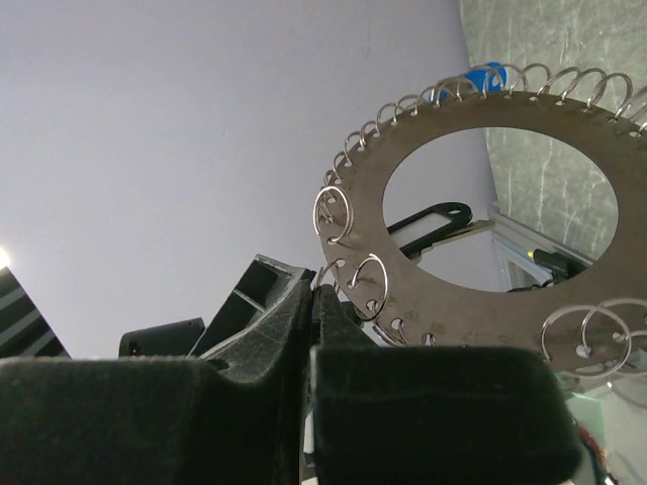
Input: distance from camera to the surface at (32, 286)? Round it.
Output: 0.70 m
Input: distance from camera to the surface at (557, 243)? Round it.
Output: 0.58 m
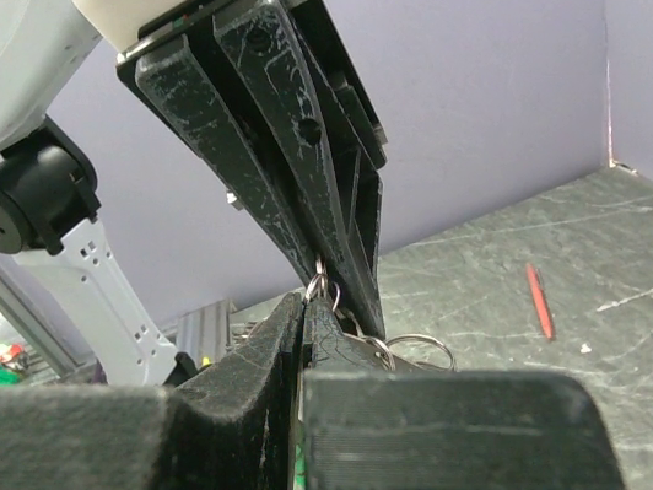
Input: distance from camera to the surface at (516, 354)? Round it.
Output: 0.58 m
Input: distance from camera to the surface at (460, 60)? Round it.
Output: 0.72 m
